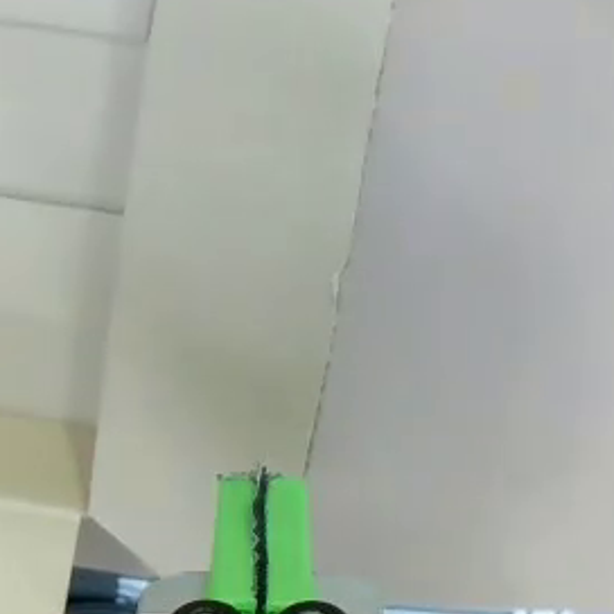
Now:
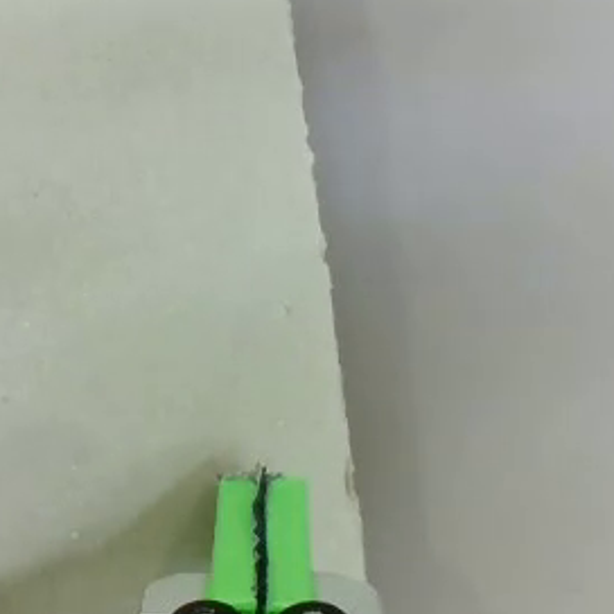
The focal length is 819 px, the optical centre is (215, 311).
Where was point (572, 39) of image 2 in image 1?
[480, 60]
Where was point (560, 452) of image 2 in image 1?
[423, 254]
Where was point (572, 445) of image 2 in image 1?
[430, 253]
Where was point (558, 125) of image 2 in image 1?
[462, 96]
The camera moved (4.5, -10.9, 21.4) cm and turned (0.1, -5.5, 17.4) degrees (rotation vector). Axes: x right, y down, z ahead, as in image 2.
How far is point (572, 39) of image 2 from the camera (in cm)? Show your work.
Match in image 1: (480, 60)
Lens distortion: too large to triangulate
Estimated depth: about 18.6 cm
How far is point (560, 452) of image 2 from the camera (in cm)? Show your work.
Match in image 1: (423, 254)
Lens distortion: too large to triangulate
Estimated depth: about 21.2 cm
